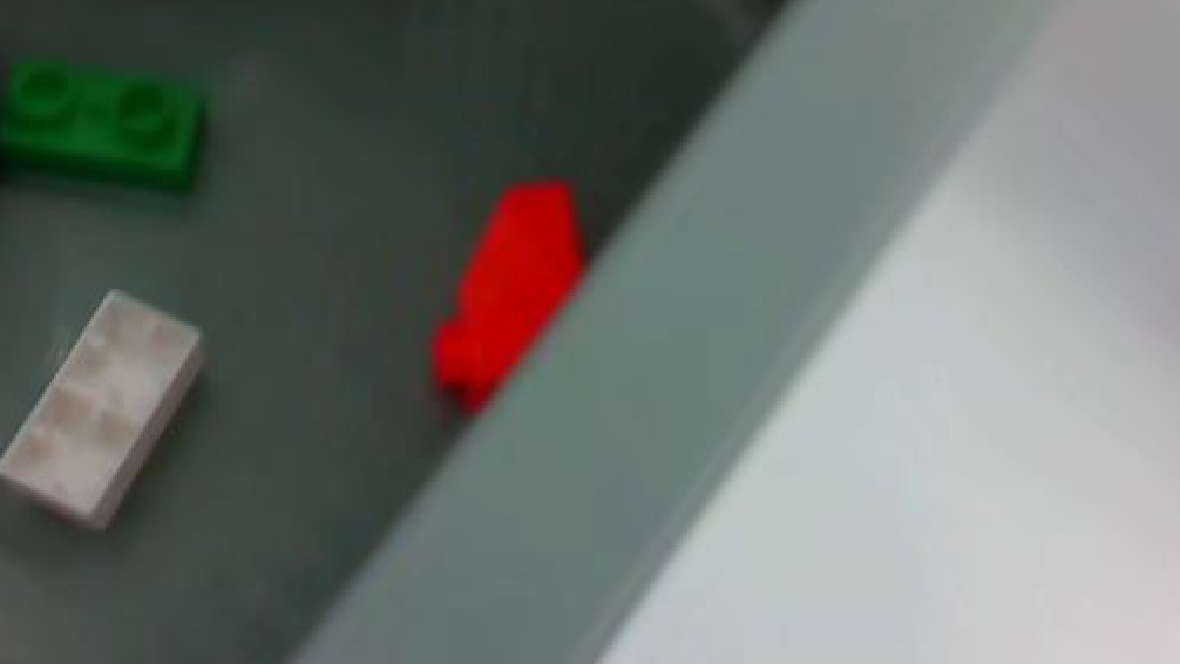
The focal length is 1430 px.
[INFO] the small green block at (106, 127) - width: 17 millimeters.
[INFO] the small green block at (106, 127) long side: 31 millimeters.
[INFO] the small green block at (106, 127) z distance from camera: 232 millimeters.
